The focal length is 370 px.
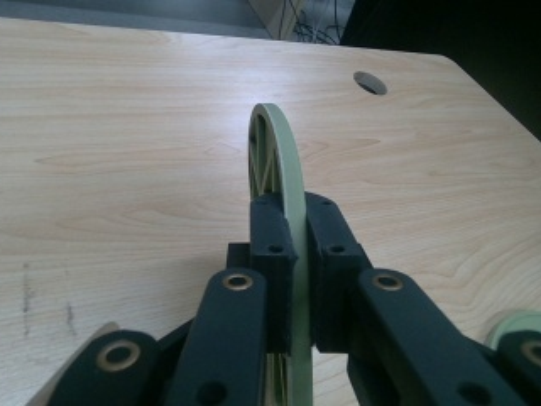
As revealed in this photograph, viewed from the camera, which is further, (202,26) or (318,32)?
(318,32)

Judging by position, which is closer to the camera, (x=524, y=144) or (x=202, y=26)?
(x=524, y=144)

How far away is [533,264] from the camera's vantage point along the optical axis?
366mm

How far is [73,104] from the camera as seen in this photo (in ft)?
0.95

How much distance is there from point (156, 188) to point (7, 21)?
0.23 m

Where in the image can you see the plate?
[279,153]

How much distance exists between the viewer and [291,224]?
0.309ft

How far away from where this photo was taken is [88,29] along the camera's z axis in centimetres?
35.5

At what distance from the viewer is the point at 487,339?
0.28 metres

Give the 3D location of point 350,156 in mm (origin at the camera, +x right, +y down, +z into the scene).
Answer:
(80, -46, 372)

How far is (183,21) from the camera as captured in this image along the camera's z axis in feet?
5.14

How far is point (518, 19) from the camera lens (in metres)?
1.00

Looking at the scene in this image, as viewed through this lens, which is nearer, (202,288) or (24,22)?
(202,288)

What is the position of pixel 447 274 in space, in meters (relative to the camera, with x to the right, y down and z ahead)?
(0.149, 0.061, 0.317)

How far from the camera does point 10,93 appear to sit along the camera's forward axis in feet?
0.90

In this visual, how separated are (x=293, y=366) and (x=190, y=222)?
0.622 feet

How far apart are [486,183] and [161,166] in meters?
0.36

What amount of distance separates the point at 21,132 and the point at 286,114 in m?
0.24
